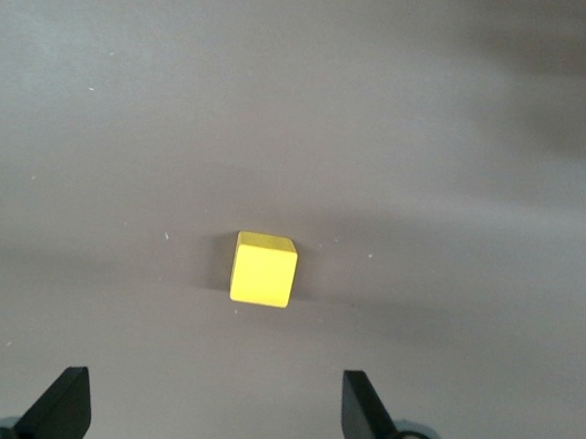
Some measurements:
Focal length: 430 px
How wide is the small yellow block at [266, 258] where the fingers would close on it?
around 1.9 inches
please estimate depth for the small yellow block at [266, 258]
around 13.9 inches
